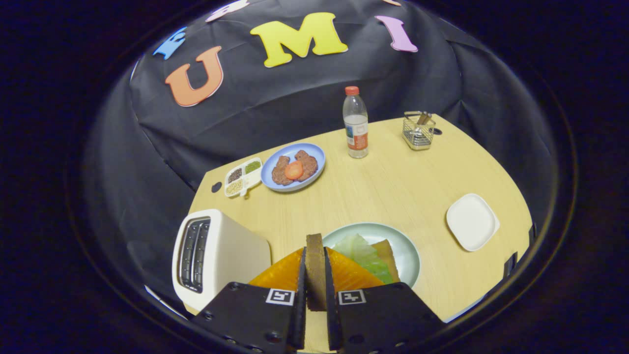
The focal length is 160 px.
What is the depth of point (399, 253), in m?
0.223
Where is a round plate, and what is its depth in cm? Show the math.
Location: (287, 151)
Opposite edges: (261, 178), (325, 157)
Size in pixels = √((325 − 261)² + (178 − 157)²) = 67 px
Physical size ≈ 21.0 cm
Depth = focal length × physical size / size in pixels = 160 × 21.0 / 67 = 50.1 cm
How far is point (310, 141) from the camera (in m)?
0.596
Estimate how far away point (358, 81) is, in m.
0.545
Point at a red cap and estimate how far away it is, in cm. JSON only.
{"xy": [352, 89], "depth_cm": 30.0}
